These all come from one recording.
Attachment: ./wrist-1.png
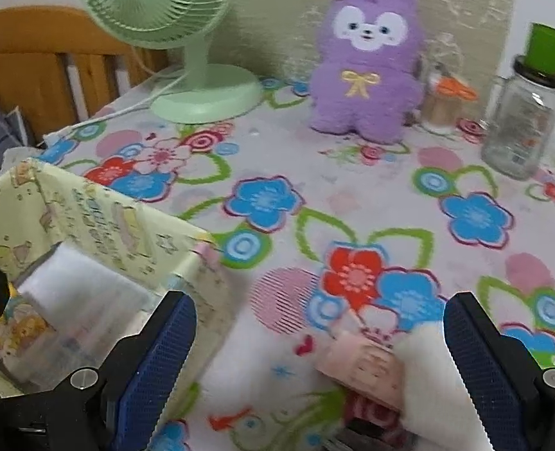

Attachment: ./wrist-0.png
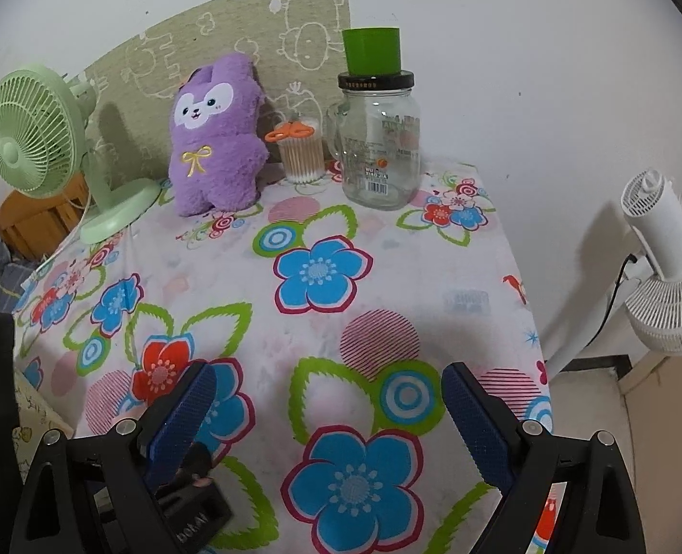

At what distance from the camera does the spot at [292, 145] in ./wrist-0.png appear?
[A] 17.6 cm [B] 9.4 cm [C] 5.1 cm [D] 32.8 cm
D
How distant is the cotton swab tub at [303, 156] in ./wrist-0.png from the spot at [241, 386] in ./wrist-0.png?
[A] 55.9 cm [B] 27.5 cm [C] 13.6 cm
B
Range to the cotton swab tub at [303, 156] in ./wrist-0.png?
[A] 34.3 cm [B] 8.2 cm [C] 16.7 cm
A
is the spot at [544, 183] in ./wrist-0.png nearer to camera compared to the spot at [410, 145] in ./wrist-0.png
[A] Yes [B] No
B
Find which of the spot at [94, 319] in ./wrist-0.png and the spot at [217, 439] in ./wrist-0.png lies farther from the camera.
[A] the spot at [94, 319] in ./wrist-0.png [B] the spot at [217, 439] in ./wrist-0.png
A
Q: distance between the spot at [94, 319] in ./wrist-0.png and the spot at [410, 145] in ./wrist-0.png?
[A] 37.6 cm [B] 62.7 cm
A
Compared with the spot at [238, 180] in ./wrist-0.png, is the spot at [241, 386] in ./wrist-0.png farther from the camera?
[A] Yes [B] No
B
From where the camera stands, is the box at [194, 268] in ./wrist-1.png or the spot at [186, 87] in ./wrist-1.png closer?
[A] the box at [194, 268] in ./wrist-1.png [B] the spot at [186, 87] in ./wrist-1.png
A
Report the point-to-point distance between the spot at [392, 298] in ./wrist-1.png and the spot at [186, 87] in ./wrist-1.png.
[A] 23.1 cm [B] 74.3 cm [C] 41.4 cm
C
